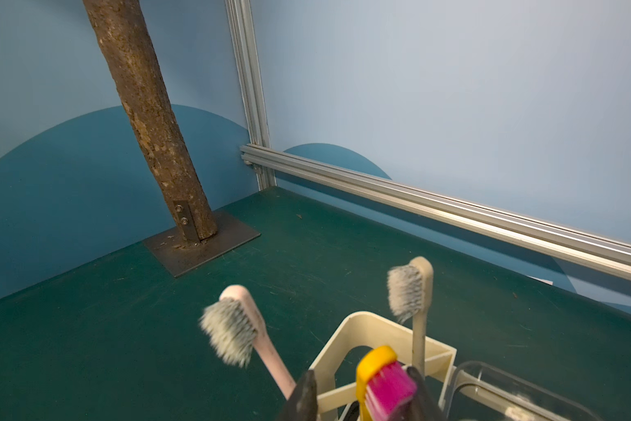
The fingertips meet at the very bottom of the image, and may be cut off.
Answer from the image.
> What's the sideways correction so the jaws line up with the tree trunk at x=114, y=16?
About 27.4 cm to the left.
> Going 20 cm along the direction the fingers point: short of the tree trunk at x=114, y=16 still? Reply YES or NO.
YES
